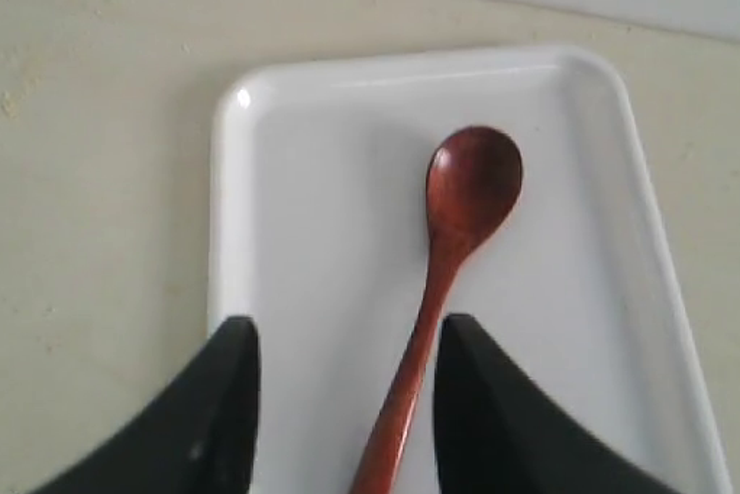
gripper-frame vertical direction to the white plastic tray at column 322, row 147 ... down
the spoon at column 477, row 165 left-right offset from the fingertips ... 59 millimetres right
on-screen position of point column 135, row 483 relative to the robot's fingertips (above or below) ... below
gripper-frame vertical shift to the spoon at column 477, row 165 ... 37 millimetres down
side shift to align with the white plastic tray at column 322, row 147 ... 12 millimetres left
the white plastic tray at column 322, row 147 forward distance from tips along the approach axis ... 225 millimetres
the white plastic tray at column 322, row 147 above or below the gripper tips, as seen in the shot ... above
